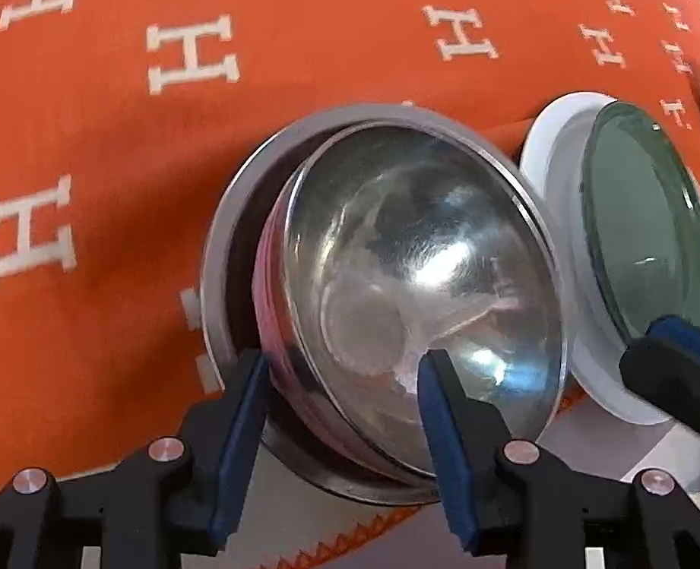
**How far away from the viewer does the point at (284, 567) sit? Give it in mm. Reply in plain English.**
The camera sees the point at (284, 567) at a depth of 177 mm.

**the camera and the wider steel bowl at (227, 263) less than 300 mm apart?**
yes

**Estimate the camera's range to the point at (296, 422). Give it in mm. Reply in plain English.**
From the viewpoint of this photo, the point at (296, 422) is 140 mm away.

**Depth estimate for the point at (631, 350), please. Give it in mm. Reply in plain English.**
Seen from the camera, the point at (631, 350) lies at a depth of 120 mm.

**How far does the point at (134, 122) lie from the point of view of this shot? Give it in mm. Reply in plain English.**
The point at (134, 122) is at a depth of 192 mm.

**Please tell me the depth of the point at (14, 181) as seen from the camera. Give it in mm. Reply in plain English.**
In camera coordinates, the point at (14, 181) has a depth of 168 mm.

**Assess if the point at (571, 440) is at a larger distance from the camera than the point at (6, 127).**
yes

